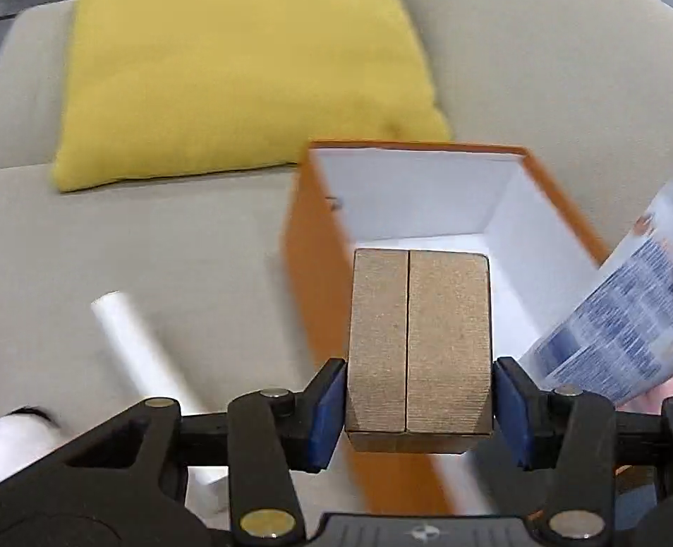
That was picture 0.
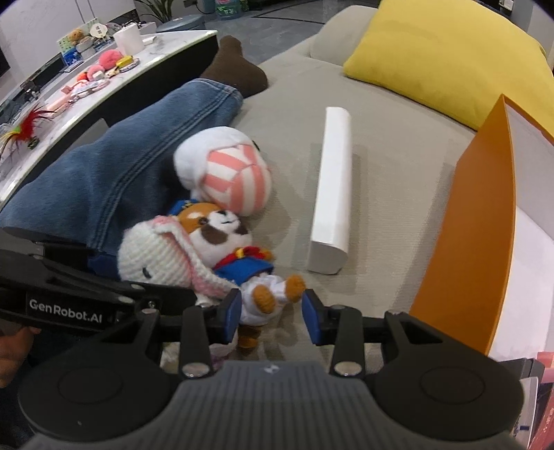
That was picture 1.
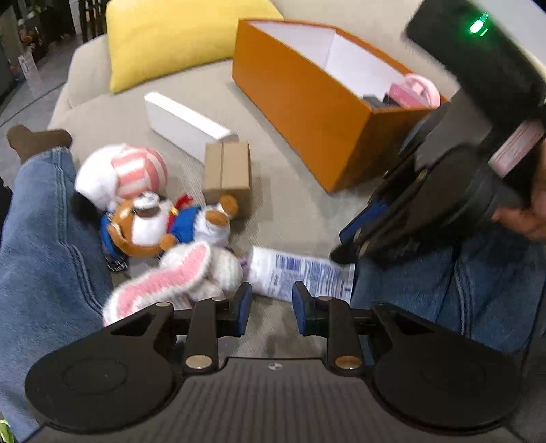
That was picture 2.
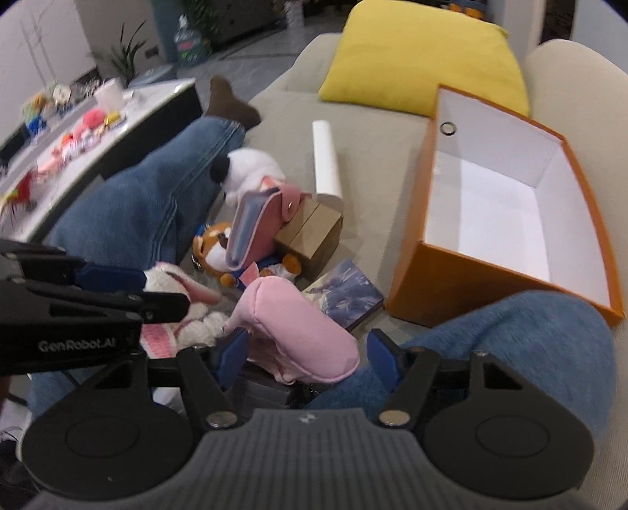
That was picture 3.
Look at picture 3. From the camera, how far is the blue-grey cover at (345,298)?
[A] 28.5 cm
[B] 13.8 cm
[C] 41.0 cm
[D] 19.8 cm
[A]
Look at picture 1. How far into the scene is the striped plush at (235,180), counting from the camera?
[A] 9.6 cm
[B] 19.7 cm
[B]
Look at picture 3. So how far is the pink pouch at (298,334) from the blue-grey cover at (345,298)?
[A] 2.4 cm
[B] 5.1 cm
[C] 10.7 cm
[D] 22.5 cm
[C]
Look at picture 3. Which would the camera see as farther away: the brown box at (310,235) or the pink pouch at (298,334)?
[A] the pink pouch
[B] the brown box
[B]
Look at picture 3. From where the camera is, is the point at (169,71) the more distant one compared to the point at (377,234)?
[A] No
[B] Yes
[B]
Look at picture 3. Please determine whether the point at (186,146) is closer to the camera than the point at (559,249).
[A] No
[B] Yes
[A]
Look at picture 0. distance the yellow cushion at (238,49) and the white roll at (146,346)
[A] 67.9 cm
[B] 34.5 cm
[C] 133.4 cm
[B]
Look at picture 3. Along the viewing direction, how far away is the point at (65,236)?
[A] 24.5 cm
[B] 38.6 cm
[A]
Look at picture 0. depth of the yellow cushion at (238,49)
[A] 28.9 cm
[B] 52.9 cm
[B]
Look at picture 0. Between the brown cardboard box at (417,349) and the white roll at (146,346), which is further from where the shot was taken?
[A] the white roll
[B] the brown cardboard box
[A]
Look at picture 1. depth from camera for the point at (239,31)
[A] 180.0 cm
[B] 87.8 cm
[A]
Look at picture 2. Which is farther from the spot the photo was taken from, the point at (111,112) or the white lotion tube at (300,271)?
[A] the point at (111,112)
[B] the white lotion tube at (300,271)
[A]
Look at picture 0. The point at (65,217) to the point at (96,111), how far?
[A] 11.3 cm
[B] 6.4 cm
[A]
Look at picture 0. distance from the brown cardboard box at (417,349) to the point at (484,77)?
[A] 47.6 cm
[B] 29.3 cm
[A]
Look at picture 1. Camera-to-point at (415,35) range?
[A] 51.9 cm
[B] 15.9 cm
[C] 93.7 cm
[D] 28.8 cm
[D]
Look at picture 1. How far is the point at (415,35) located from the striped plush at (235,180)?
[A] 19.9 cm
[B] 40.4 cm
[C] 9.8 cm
[B]
